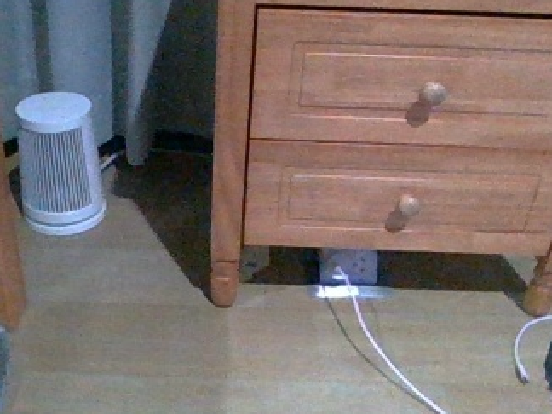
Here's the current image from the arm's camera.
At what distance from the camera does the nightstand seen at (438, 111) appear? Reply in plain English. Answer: The depth at the nightstand seen at (438, 111) is 0.736 metres.
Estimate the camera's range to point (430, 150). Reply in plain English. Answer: Along the camera's viewing axis, point (430, 150) is 0.761 metres out.
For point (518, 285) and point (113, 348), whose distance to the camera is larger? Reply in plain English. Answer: Between point (518, 285) and point (113, 348), the more distant from the lens is point (518, 285).
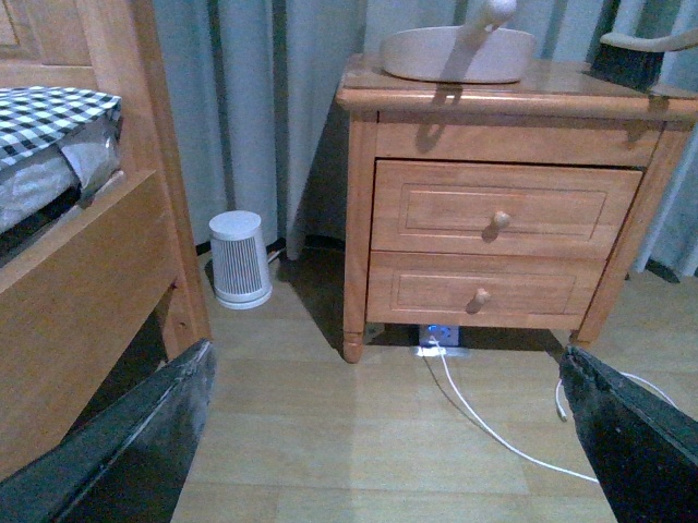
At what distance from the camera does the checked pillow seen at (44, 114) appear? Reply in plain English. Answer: The depth at the checked pillow seen at (44, 114) is 0.402 metres.
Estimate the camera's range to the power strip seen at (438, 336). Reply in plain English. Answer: Along the camera's viewing axis, the power strip seen at (438, 336) is 0.868 metres out.
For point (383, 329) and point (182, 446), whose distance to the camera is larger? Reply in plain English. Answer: Between point (383, 329) and point (182, 446), the more distant from the lens is point (383, 329).
